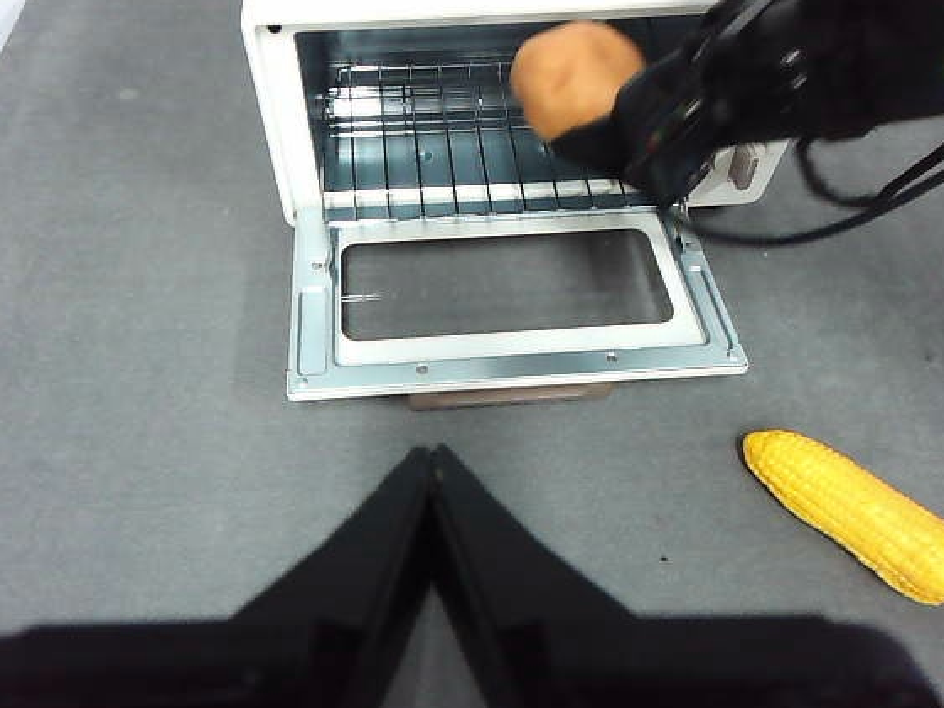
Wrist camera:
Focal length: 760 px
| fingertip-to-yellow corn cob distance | 41 cm |
